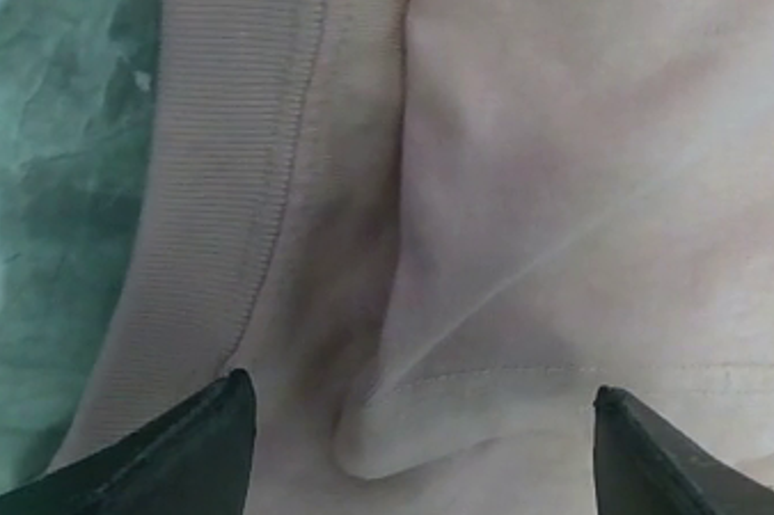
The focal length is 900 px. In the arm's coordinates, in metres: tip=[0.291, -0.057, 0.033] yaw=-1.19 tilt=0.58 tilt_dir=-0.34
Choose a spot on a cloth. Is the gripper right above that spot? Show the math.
Cloth: pixel (731, 83)
Where the gripper would land: (402, 376)
Gap right in the picture ≈ 0.062 m
Gap up in the picture ≈ 0.046 m
Picture right, in the arm's axes = (cos(yaw), sin(yaw)) = (cos(-1.19), sin(-1.19)) = (0.372, -0.928)
Picture up, in the arm's axes = (-sin(yaw), cos(yaw)) = (0.928, 0.372)
Move = gap right × picture right + gap up × picture up = 0.062 × (0.372, -0.928) + 0.046 × (0.928, 0.372) = (0.066, -0.040) m
Target = tip + move = (0.291, -0.057) + (0.066, -0.040) = (0.357, -0.097) m
Length of the move = √(0.066² + (-0.040)²) = 0.077 m
Lined up (within 0.02 m)? 0.077 ≥ 0.02, so no
